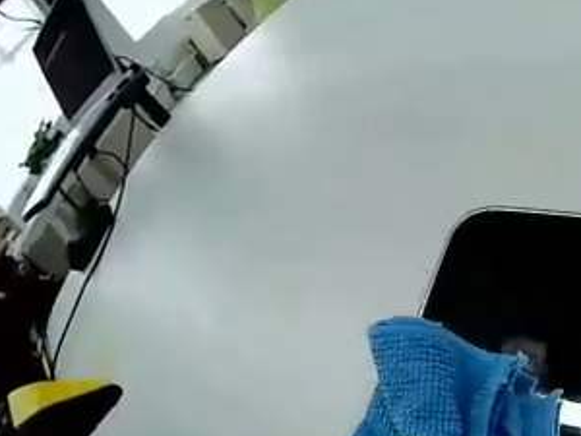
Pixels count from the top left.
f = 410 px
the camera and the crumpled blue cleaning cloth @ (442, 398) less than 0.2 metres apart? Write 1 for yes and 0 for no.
1

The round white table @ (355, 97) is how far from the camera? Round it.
~0.32 metres

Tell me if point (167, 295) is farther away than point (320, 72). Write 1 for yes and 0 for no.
0

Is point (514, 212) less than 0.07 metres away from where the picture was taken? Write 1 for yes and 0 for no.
0

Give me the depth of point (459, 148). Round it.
~0.21 metres

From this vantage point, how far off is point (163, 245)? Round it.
~0.37 metres

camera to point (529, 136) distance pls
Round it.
~0.19 metres

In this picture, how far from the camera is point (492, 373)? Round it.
~0.10 metres

